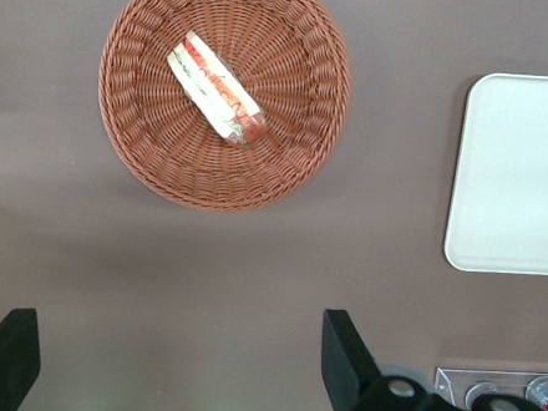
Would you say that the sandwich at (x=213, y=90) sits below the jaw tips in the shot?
no

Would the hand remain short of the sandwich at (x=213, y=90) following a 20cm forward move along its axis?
yes

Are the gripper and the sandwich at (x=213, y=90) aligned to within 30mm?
no

